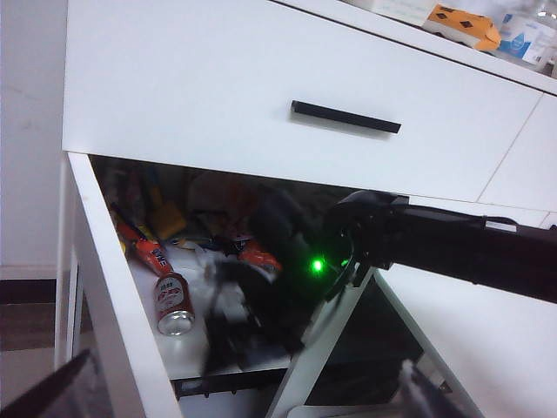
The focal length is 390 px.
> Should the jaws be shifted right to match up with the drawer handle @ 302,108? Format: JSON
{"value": true}
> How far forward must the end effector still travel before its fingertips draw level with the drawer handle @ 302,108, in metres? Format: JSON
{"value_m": 0.375}
